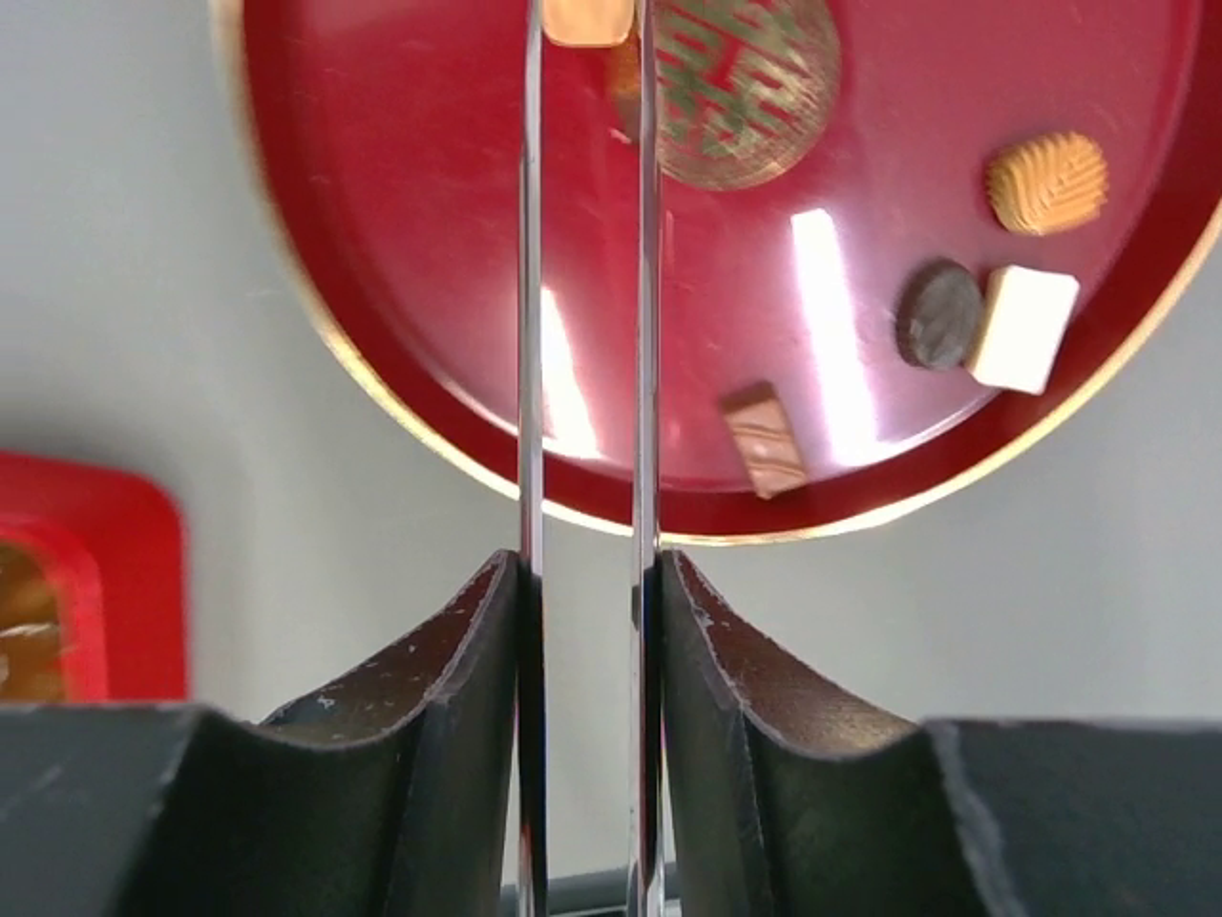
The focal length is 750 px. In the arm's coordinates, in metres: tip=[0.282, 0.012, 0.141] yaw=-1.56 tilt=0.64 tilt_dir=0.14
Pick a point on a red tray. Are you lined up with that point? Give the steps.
Red tray: at (379, 104)
Spot straight below the gripper: (628, 440)
Gap right in the image ≈ -0.083 m
Gap up in the image ≈ 0.112 m
Image right, in the arm's axes = (cos(yaw), sin(yaw)) = (cos(-1.56), sin(-1.56)) = (0.011, -1.000)
Image up, in the arm's axes = (-sin(yaw), cos(yaw)) = (1.000, 0.011)
Move = gap right × image right + gap up × image up = -0.083 × (0.011, -1.000) + 0.112 × (1.000, 0.011) = (0.111, 0.084) m
Target = tip + move = (0.282, 0.012) + (0.111, 0.084) = (0.393, 0.096) m
Distance to move = √(0.111² + 0.084²) = 0.139 m
Lined up (within 0.02 m)? 0.139 ≥ 0.02, so no
